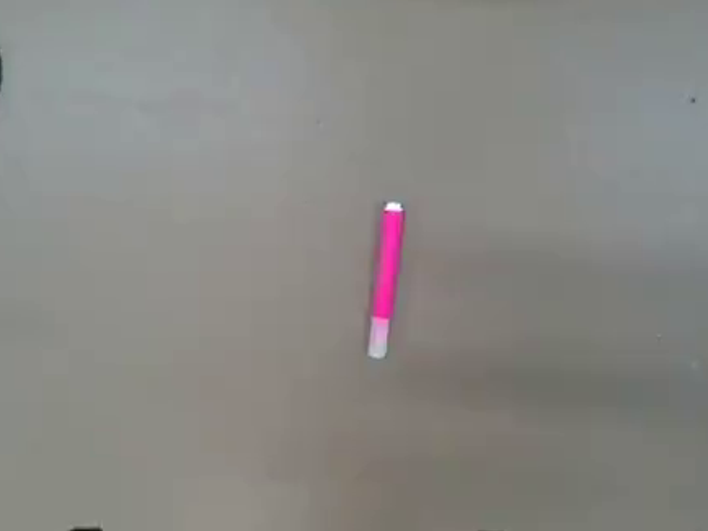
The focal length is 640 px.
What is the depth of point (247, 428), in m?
0.587
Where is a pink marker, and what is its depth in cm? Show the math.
Location: (389, 281)
Opposite edges: (377, 358), (395, 201)
Size in the image = √((395 − 377)² + (358 − 201)²) = 158 px
Actual size ≈ 13.5 cm
Distance from the camera = focal length × actual size / size in the image = 640 × 13.5 / 158 = 54.7 cm
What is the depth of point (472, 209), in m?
0.528
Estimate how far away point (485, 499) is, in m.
0.597
